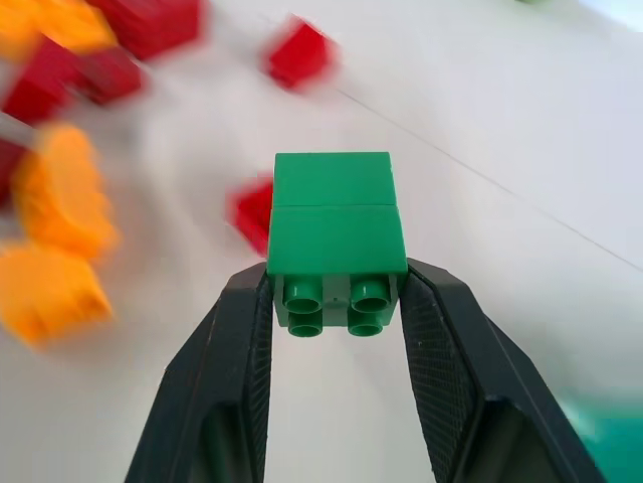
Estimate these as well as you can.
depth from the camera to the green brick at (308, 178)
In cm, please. I'd estimate 10.3 centimetres.
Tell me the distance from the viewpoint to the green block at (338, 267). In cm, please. Roughly 8.8 centimetres.
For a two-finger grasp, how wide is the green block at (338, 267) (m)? About 0.031 metres.
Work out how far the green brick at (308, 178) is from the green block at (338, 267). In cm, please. Straight line: 2.8 centimetres.
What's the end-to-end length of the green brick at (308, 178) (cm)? Around 3.1 centimetres long.
